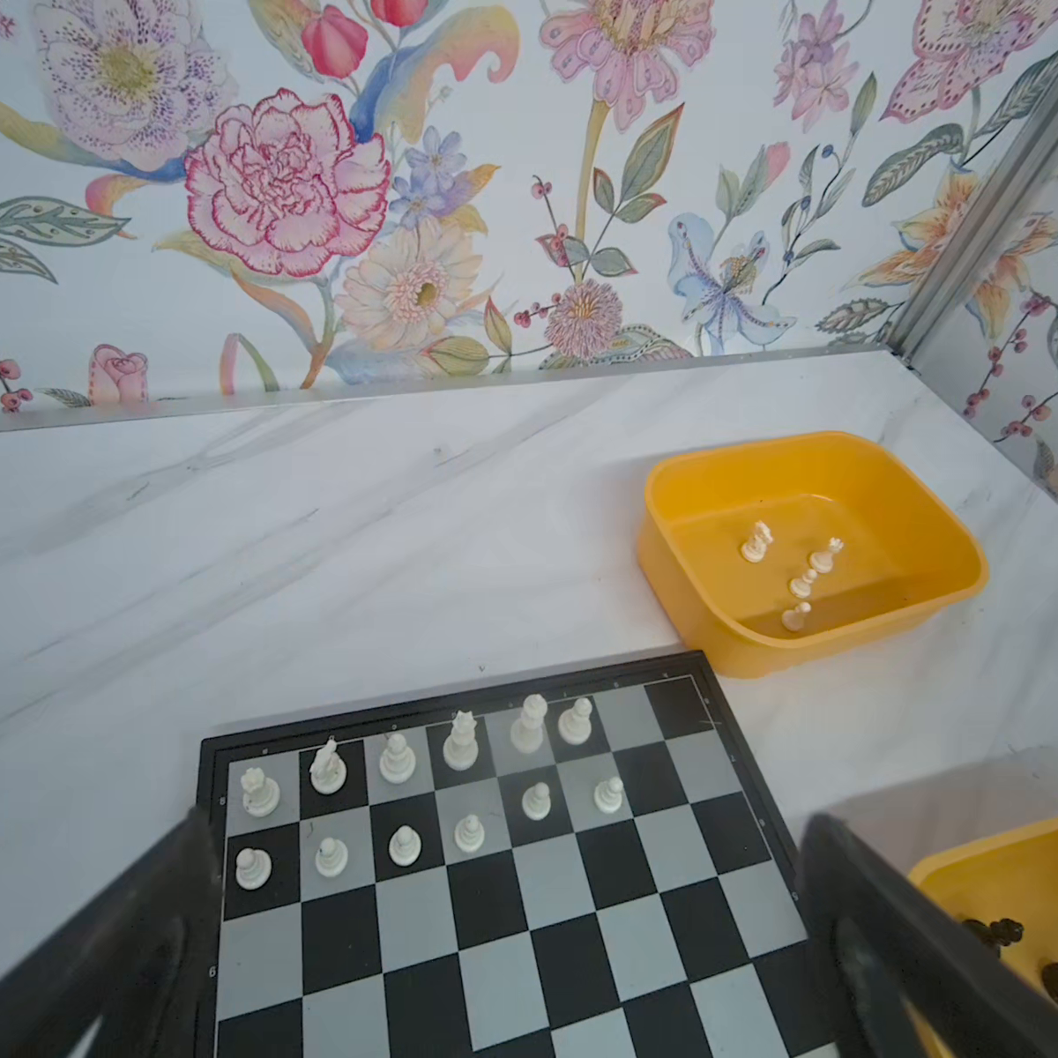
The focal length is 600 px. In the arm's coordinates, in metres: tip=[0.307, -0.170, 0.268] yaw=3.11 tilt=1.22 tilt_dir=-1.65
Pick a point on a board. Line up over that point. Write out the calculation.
Board: at (614, 935)
Going straight down, the gripper lands at: (435, 1020)
Offset right in the image: about 0.087 m
Offset up in the image: about 0.031 m
Image right, in the arm's axes = (cos(yaw), sin(yaw)) = (cos(3.11), sin(3.11)) = (-1.000, 0.032)
Image up, in the arm's axes = (-sin(yaw), cos(yaw)) = (-0.032, -1.000)
Move = offset right * image right + offset up * image up = 0.087 * (-1.000, 0.032) + 0.031 * (-0.032, -1.000) = (-0.088, -0.028) m
Target = tip + move = (0.307, -0.170) + (-0.088, -0.028) = (0.219, -0.198) m
Distance to move = sqrt((-0.088)^2 + (-0.028)^2) = 0.092 m
Already lined up (within 0.02 m)? 0.092 >= 0.02, so no
